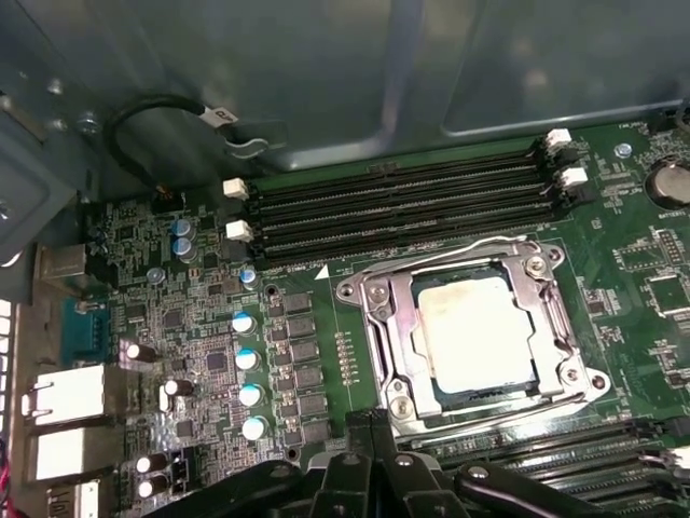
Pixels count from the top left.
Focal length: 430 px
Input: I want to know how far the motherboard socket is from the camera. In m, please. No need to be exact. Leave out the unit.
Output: 0.17
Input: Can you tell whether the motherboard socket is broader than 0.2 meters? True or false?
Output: False.
